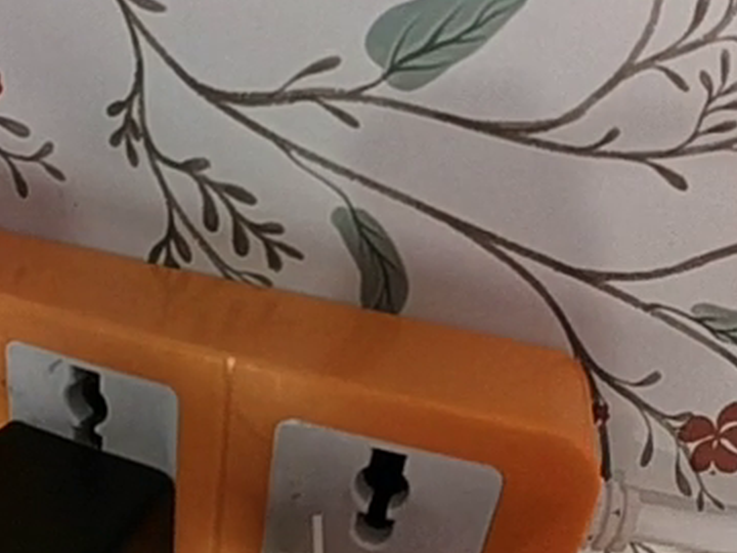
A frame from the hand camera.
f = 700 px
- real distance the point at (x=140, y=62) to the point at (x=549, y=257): 8 cm
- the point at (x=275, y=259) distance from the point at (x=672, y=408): 8 cm
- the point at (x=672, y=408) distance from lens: 12 cm
